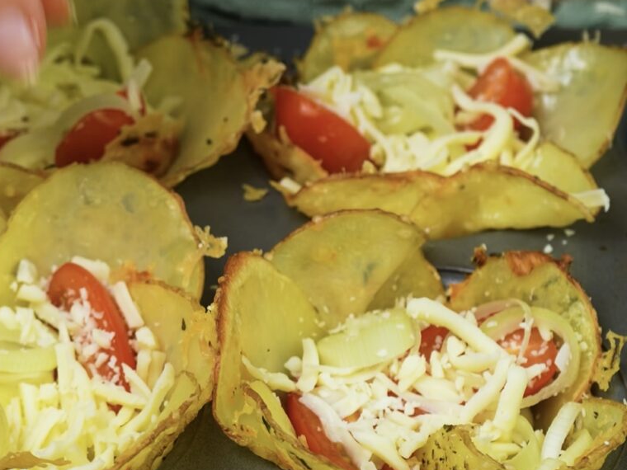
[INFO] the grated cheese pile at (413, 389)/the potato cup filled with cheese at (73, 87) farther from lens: the potato cup filled with cheese
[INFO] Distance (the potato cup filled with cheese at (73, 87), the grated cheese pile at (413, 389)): 0.112 metres
